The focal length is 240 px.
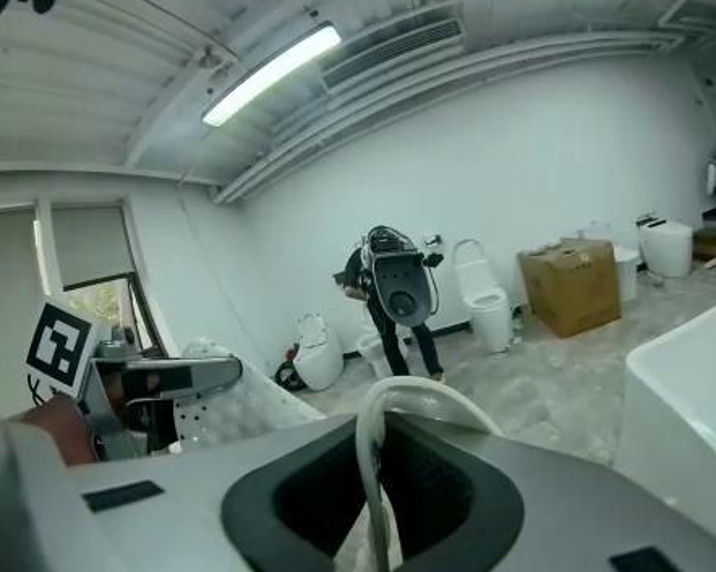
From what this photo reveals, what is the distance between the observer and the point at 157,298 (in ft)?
6.497

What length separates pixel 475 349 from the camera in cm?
213.8

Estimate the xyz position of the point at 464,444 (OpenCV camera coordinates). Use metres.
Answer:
(0.033, 0.051, 0.066)

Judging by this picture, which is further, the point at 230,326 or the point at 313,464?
the point at 230,326

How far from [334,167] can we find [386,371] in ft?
7.531

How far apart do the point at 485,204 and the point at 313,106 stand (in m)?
2.053

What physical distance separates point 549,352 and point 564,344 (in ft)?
0.516

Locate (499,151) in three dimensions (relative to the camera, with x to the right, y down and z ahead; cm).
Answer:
(143.5, -140.1, 210.8)

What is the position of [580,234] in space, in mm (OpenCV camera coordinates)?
(2254, -548, 1913)

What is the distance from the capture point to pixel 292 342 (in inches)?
132.28

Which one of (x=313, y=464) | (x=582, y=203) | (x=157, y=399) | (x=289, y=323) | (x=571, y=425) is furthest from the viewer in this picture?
(x=289, y=323)

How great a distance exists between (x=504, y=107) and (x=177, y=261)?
12.322 feet

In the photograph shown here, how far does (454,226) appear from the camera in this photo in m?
2.417

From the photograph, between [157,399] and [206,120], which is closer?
[157,399]

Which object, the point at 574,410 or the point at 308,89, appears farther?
the point at 308,89

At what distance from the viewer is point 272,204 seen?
3019mm

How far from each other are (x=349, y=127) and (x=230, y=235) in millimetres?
1943

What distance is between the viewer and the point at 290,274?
3138mm

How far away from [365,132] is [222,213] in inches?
79.79

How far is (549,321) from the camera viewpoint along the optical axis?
6.049 feet

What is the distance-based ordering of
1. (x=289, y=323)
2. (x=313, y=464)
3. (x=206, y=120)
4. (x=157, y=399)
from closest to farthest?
(x=313, y=464)
(x=157, y=399)
(x=206, y=120)
(x=289, y=323)

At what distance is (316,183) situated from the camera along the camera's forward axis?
2784mm

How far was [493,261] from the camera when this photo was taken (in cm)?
236.5
